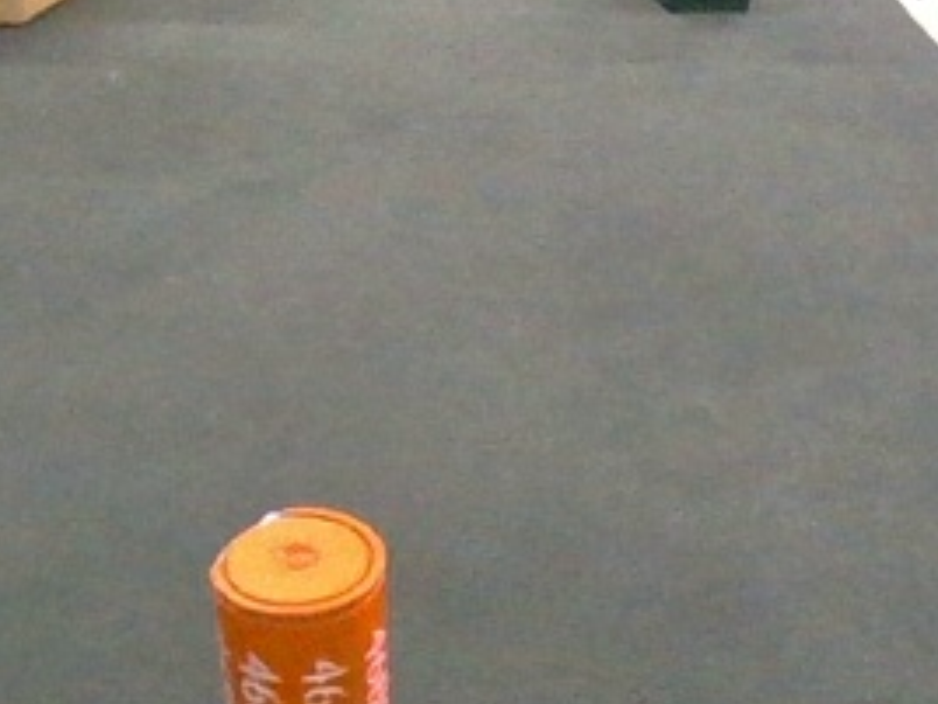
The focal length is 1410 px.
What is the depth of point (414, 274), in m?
0.731
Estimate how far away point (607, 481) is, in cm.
55.4
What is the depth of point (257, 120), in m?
0.946
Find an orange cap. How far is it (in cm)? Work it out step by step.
Pixel: (306, 670)
Edge pixels: (224, 672), (388, 668)
Size in the image = sqrt((388 - 224)^2 + (672 - 668)^2) = 164 px
Actual size ≈ 4.2 cm
Distance = focal length * actual size / size in the image = 1410 * 4.2 / 164 = 36.1 cm
